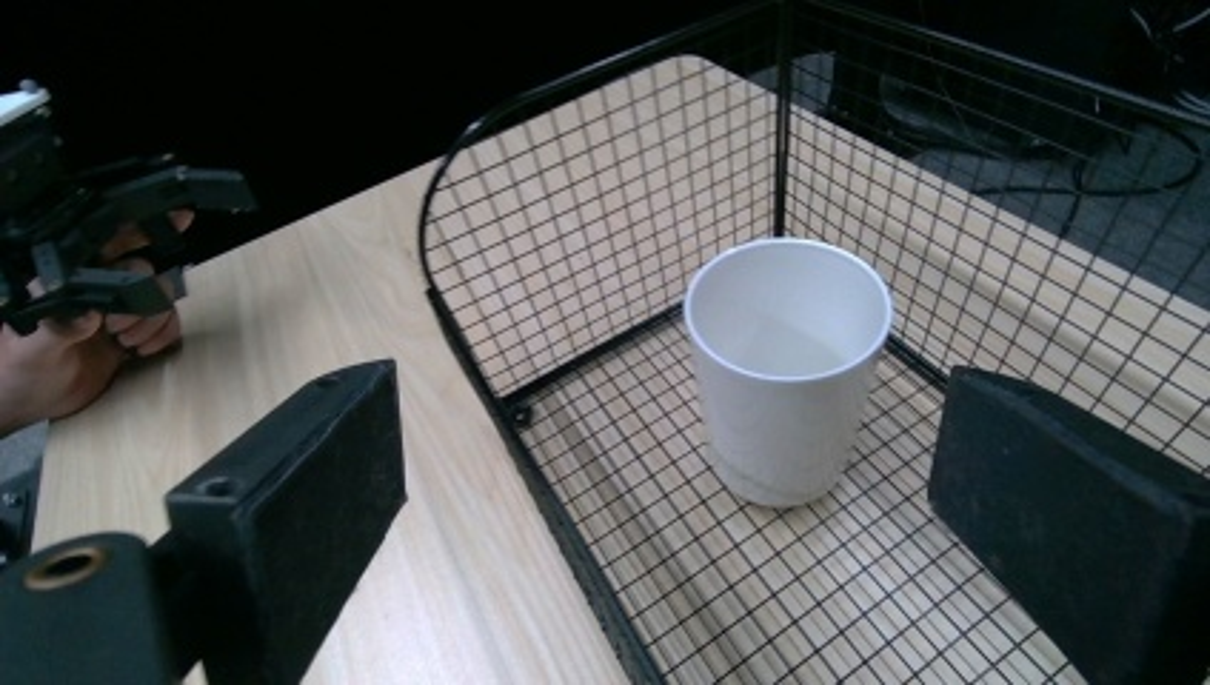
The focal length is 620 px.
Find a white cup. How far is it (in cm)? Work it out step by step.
Pixel: (789, 301)
Opposite edges: (732, 489), (810, 242)
Size in the image = sqrt((810 - 732)^2 + (489 - 242)^2) = 259 px
Actual size ≈ 11.2 cm
Depth = focal length * actual size / size in the image = 620 * 11.2 / 259 = 26.8 cm
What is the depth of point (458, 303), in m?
0.424
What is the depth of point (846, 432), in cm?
23.8
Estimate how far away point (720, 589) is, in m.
0.267
